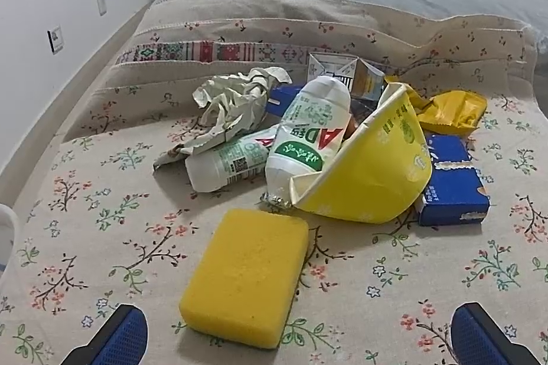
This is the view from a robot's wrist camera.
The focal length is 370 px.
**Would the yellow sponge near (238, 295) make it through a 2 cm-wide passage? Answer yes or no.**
No.

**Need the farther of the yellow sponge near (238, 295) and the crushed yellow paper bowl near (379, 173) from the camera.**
The crushed yellow paper bowl is the farther one.

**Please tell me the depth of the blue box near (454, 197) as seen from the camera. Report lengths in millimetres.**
Its depth is about 266 mm.

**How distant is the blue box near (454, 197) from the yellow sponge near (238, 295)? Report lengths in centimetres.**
It comes to 17.7 cm.

